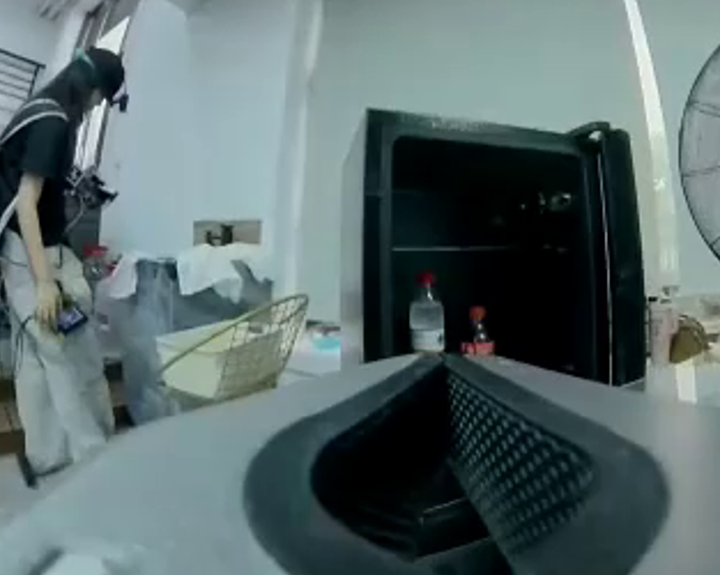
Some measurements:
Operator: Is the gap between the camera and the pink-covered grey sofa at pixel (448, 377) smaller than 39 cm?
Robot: I can't answer that: there isn't a pink-covered grey sofa in the photo.
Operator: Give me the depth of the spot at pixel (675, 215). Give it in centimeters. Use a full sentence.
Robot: The range from the camera to the spot at pixel (675, 215) is 98.7 cm.
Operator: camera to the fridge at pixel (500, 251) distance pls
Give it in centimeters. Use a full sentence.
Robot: The distance from the camera to the fridge at pixel (500, 251) is 61.4 cm.
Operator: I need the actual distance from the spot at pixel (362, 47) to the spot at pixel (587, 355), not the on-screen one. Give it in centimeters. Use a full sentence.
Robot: The straight-line distance between the spot at pixel (362, 47) and the spot at pixel (587, 355) is 183.2 cm.
